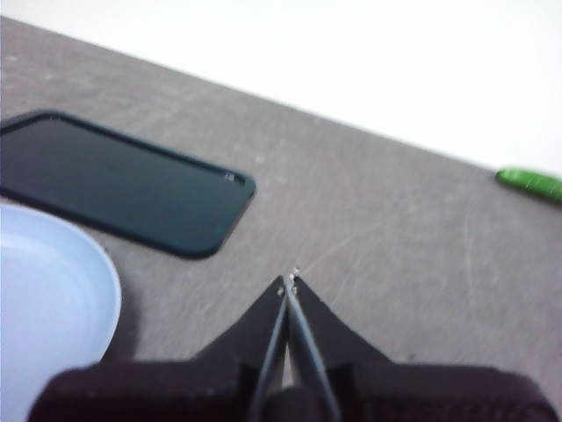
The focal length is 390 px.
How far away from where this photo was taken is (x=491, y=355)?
318mm

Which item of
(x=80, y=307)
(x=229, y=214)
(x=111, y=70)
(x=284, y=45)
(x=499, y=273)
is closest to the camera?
(x=80, y=307)

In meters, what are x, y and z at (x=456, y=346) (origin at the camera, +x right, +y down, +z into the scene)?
(0.133, 0.108, 0.315)

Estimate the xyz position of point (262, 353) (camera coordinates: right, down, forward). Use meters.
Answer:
(-0.005, 0.030, 0.082)

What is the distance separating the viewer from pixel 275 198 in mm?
440

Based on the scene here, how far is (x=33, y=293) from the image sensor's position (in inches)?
10.10

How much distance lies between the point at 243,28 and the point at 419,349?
61.5 cm

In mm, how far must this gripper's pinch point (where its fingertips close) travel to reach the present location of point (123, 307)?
185

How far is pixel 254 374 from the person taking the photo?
0.072 m

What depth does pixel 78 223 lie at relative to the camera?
32.2 cm

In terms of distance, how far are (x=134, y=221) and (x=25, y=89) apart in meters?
0.317

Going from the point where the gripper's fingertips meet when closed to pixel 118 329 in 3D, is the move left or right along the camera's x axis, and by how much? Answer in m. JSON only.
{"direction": "left", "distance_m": 0.108}

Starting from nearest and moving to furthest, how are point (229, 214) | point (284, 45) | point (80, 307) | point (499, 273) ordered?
point (80, 307)
point (229, 214)
point (499, 273)
point (284, 45)

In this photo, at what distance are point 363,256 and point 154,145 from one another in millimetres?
260

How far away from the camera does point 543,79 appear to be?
2.178 ft

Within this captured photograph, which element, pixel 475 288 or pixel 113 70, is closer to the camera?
pixel 475 288

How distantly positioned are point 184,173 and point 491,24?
55.6 cm

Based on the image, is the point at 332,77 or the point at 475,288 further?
the point at 332,77

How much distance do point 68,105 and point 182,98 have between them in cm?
17.9

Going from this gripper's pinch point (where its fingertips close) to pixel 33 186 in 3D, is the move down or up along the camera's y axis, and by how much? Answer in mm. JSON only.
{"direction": "up", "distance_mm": 49}

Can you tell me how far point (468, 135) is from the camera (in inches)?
28.60

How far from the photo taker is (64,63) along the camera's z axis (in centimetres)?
62.8

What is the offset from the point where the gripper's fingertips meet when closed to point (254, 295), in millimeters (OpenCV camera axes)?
(-27, 37, 182)

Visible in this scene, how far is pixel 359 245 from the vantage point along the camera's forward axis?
0.403 metres

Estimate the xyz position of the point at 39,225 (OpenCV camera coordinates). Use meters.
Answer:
(-0.176, 0.011, 0.282)

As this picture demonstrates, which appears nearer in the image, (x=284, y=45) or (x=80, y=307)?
(x=80, y=307)

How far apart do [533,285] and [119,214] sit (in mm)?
421
